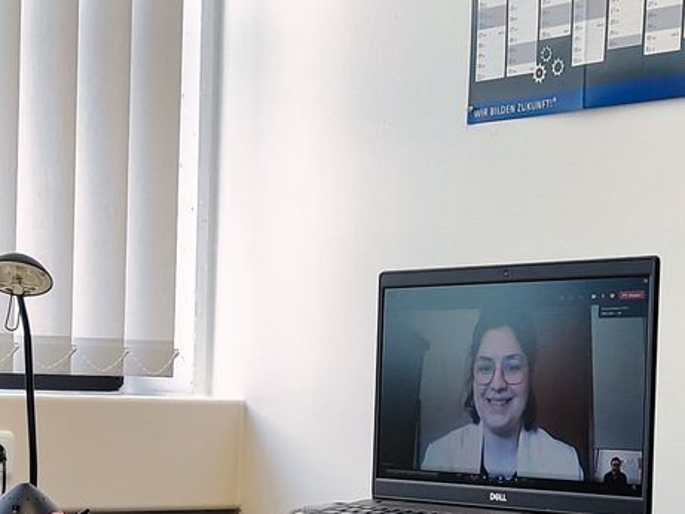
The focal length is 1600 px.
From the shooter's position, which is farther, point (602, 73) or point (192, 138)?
point (192, 138)

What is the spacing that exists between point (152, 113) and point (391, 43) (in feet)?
1.61

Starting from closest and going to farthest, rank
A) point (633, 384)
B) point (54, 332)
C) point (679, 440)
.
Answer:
point (633, 384) → point (679, 440) → point (54, 332)

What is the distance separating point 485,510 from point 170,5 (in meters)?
1.71

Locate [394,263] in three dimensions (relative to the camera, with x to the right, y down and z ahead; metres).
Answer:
(0.09, 0.01, 2.73)

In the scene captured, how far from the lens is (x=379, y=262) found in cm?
276

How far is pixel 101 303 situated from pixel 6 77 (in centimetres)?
43

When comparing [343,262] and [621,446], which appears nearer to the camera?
[621,446]

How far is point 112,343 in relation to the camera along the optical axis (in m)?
2.89

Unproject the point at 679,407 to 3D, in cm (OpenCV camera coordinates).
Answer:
(47, 21, 227)

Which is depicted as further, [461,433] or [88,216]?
[88,216]

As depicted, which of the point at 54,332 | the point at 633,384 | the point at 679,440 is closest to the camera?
the point at 633,384

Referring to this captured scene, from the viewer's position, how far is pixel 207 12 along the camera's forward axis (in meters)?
3.16

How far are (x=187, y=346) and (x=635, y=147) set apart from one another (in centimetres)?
107

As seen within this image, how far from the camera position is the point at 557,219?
2462 millimetres

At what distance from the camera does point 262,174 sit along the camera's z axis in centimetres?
304

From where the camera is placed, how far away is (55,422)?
106 inches

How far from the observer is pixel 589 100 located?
242 cm

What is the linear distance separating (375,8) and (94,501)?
0.99 m

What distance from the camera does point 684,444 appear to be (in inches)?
89.6

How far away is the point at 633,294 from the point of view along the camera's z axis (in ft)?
4.81

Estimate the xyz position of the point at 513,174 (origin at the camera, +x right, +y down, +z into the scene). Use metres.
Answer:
(0.27, -0.13, 2.54)

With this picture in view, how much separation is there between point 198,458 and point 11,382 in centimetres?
37
